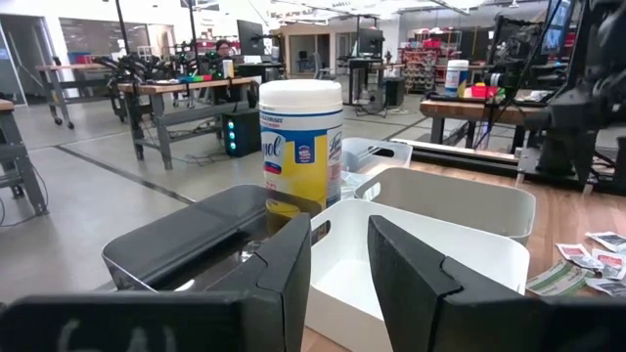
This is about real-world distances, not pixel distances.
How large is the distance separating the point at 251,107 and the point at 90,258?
2304 millimetres

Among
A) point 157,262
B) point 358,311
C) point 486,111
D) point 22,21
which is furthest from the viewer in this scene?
point 22,21

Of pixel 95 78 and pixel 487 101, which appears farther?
pixel 95 78

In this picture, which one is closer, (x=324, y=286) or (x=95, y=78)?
(x=324, y=286)

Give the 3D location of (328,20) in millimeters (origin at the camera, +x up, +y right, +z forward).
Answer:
(2594, 214, 5138)

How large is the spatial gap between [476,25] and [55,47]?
6455mm

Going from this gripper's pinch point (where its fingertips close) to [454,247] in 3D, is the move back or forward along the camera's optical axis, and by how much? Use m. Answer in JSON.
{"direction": "forward", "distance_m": 0.217}

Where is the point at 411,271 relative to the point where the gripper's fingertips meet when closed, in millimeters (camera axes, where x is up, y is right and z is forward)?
(-2, 12, -38)

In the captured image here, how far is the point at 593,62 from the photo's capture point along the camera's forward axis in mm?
393

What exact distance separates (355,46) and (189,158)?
3.342 metres

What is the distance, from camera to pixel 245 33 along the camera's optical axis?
3538mm

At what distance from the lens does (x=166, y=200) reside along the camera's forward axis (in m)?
2.482

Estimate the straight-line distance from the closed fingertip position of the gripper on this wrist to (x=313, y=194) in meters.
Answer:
0.289

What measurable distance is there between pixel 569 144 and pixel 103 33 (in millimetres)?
6349

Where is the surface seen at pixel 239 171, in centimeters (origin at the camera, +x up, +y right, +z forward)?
(7.5, -73.3, 306.7)

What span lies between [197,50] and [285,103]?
353.9 cm

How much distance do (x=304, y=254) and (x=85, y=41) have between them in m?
6.499

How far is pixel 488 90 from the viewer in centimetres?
173.7

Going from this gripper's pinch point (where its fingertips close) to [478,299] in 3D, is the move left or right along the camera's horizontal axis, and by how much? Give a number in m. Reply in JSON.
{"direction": "right", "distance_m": 0.019}

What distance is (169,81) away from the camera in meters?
3.111

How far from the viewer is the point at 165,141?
311.8 cm

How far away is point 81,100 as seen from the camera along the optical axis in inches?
199.79

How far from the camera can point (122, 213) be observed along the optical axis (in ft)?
7.436

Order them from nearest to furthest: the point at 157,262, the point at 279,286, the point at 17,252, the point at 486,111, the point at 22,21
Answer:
the point at 279,286, the point at 157,262, the point at 486,111, the point at 17,252, the point at 22,21

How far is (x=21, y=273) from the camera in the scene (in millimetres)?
1633

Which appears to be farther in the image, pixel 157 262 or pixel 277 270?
pixel 157 262

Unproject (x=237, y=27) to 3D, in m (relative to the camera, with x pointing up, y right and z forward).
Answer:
(1.663, -0.854, 3.460)
